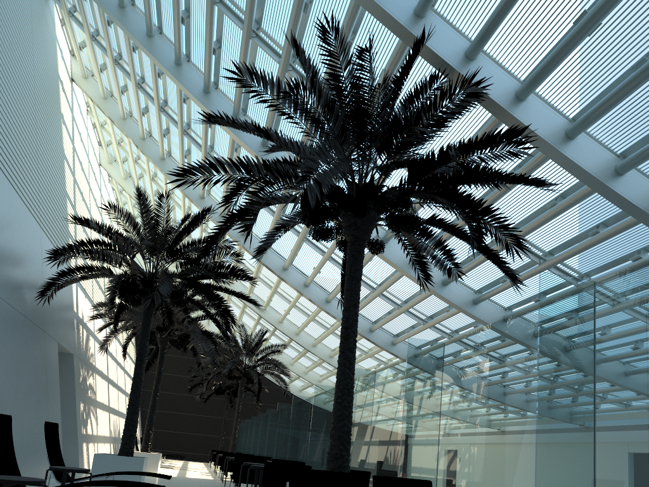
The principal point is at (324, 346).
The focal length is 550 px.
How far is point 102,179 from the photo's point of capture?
25.5 metres

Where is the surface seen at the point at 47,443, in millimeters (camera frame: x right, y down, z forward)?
(-4374, 1536, 8737)

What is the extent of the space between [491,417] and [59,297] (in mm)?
12438

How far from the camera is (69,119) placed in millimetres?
18066

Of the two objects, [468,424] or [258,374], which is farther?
[258,374]

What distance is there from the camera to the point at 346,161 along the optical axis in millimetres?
6485

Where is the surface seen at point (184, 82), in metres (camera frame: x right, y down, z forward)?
(-3.45, -6.49, 13.58)

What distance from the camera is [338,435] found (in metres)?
7.22

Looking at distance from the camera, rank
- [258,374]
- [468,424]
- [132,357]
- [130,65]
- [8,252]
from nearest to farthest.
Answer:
[468,424], [8,252], [130,65], [258,374], [132,357]

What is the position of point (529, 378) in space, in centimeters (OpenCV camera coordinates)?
(196, 31, 528)

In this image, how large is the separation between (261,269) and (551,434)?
1909cm

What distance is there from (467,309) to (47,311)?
1030 cm

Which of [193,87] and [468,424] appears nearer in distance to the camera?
[468,424]

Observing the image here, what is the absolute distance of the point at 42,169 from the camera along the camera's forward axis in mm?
13762

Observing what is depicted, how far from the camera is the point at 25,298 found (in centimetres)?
1123

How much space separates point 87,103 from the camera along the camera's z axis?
2231 centimetres

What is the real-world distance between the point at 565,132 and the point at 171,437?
31.9 m

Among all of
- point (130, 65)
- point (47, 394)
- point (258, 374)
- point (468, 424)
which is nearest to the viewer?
point (468, 424)

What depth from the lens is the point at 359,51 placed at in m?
6.58

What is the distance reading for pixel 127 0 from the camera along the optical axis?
44.8ft

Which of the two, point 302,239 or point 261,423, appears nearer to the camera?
point 302,239

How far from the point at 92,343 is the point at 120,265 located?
8.05 meters

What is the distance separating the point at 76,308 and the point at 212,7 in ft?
31.3
